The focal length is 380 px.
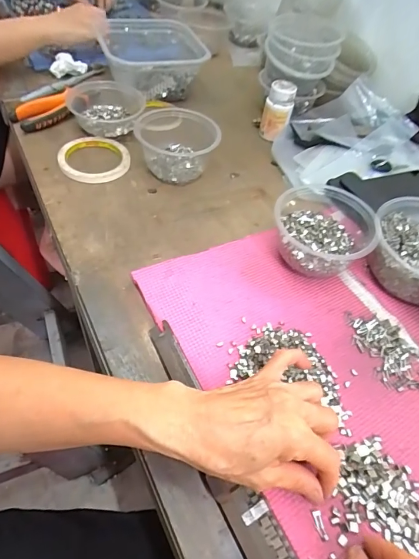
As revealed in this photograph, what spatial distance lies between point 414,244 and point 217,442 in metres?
0.335

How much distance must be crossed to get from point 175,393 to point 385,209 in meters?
0.332

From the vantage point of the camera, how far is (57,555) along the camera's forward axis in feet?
1.465

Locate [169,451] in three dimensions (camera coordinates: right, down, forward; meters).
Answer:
(-0.027, 0.119, 0.262)

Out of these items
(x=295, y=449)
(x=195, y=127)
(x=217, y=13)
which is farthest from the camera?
(x=217, y=13)

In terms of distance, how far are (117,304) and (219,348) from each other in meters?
0.119

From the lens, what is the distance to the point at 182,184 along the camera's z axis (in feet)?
1.746

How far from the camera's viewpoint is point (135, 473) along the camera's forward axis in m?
0.933

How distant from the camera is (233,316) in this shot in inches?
15.64

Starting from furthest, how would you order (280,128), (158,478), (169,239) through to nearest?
(280,128) > (169,239) > (158,478)

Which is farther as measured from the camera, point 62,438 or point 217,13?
point 217,13

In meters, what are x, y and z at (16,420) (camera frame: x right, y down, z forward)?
(-0.139, 0.101, 0.272)

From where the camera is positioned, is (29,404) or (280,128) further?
(280,128)

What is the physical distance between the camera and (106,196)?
0.502 meters

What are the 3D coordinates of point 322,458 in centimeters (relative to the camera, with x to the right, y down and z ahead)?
(8.0, 12.6, 26.6)

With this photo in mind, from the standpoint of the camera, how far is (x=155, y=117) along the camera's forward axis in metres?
0.558

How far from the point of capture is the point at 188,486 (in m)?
0.311

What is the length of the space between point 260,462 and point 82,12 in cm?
72.1

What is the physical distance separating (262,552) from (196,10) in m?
0.979

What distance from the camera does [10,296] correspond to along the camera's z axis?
897 mm

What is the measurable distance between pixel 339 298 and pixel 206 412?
0.231m

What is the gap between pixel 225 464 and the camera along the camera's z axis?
25.6cm

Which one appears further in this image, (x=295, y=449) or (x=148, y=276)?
(x=148, y=276)
